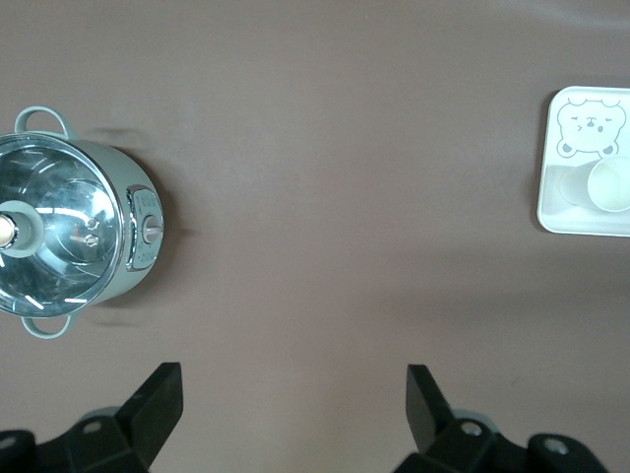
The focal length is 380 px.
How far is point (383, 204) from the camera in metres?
0.61

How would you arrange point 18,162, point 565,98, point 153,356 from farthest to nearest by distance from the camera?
1. point 153,356
2. point 565,98
3. point 18,162

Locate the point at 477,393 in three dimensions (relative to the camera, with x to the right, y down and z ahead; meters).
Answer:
(0.267, 0.255, 0.634)

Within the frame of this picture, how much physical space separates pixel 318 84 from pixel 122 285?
0.42 meters

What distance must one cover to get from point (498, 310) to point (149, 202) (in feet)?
1.86

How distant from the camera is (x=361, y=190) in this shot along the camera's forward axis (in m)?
0.60

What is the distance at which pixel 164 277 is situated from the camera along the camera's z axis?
631mm

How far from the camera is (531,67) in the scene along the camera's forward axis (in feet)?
1.90

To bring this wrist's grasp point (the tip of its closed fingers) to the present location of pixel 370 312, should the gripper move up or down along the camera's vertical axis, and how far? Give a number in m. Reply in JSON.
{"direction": "down", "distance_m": 0.056}

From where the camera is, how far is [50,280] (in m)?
0.55

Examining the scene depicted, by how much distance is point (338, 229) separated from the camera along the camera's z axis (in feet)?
2.01

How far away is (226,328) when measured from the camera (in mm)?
636

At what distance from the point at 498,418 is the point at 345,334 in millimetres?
297

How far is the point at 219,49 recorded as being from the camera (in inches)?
23.20

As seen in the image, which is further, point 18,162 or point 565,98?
point 565,98

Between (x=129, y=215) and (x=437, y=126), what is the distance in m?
0.47

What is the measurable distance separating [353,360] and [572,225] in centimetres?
40.7

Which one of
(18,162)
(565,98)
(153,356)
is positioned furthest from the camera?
(153,356)

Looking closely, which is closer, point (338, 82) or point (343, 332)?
point (338, 82)

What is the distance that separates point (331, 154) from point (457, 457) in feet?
1.78

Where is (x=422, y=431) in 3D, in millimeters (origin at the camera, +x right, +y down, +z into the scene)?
(35, 64, 127)

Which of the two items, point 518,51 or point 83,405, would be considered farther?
point 83,405

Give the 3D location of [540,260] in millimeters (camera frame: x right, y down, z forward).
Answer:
(357, 32, 607)

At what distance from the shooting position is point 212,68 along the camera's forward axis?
59.3cm

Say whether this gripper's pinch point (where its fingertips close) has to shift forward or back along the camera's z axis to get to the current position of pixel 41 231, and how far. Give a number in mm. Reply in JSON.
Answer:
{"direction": "forward", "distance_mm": 304}

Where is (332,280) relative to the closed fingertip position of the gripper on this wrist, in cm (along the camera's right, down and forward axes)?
(3.3, 0.2, 45.8)

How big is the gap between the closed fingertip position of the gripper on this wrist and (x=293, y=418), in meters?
0.54
